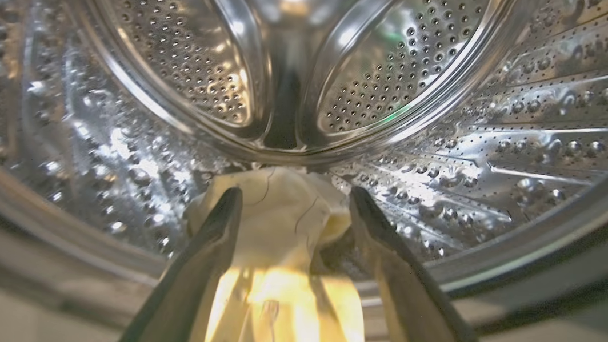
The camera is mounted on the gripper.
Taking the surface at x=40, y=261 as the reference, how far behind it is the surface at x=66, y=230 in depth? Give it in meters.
around 0.021 meters
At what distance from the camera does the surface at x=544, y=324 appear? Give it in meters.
around 0.132 meters
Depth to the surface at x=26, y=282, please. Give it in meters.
around 0.128 meters
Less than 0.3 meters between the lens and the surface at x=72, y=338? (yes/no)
yes
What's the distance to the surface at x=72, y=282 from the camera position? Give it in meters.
around 0.147 meters
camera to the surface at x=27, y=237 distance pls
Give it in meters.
around 0.138 meters
